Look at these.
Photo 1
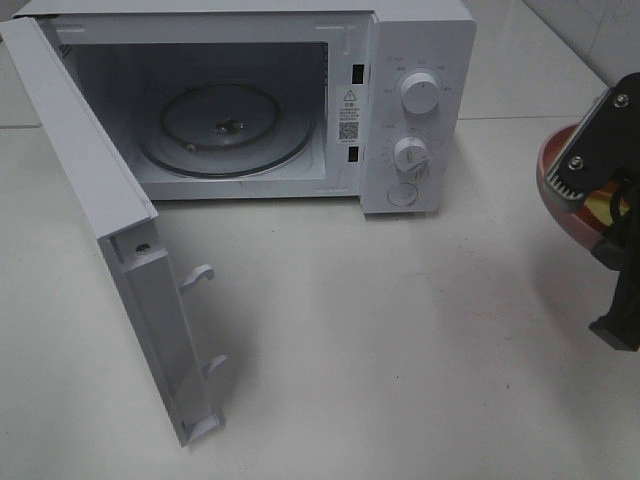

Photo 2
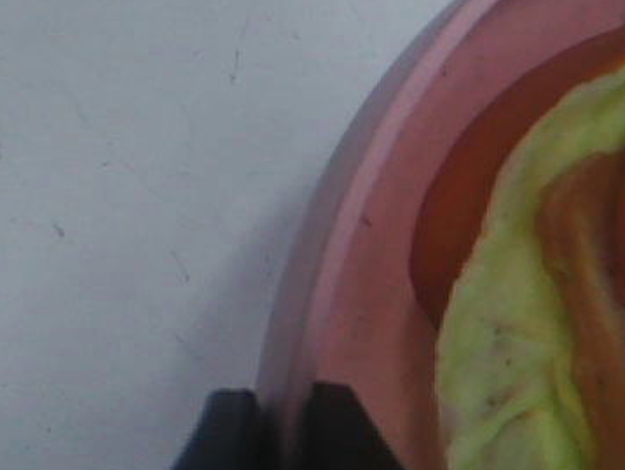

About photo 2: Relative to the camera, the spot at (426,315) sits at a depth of 0.14m.
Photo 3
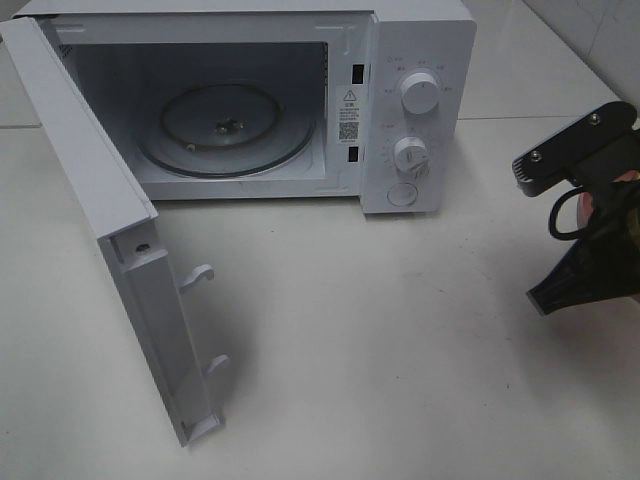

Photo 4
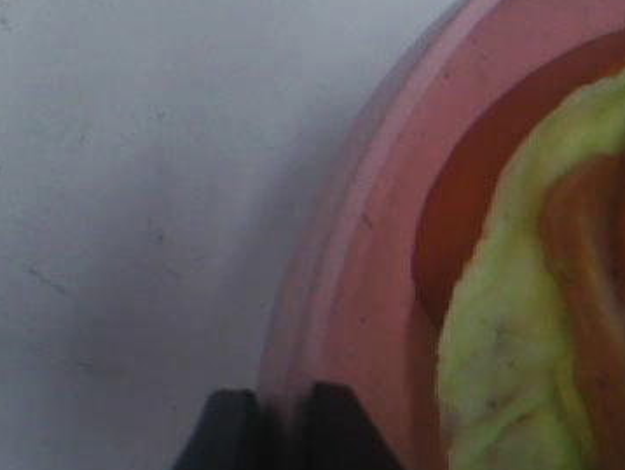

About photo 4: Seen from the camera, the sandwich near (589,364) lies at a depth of 0.14m.
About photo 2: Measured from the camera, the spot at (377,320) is 0.14m away.
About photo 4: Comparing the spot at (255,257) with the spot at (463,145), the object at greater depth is the spot at (255,257).
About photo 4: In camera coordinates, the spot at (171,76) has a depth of 0.25m.
